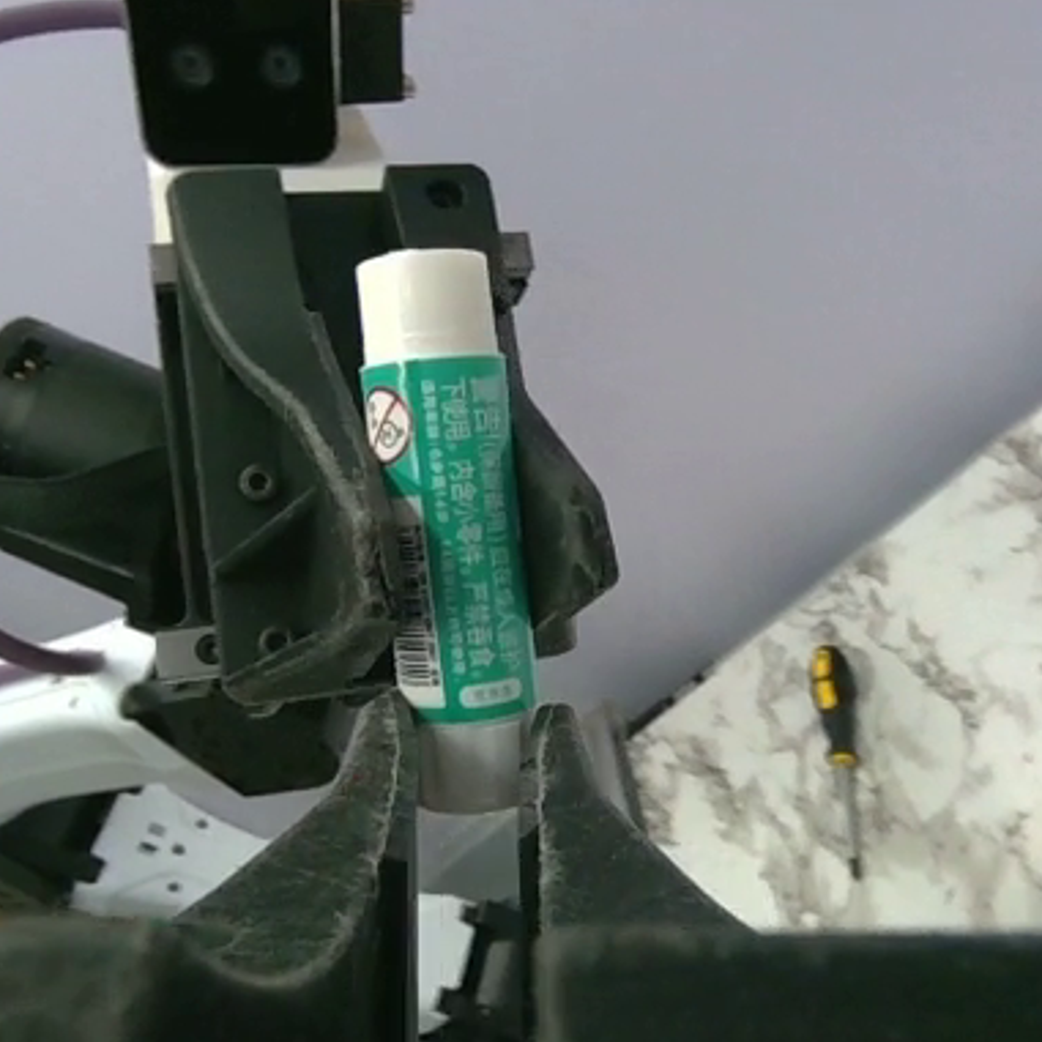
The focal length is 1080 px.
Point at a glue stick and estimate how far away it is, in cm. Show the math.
Pixel: (433, 365)
Edge pixels: (422, 251), (476, 812)
Apparent size = sqrt((476 - 422)**2 + (812 - 251)**2) = 564 px
Actual size ~ 7.1 cm
Depth = focal length * actual size / apparent size = 1080 * 7.1 / 564 = 13.6 cm
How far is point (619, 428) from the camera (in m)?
0.732
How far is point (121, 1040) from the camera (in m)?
0.040
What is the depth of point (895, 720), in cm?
64.3
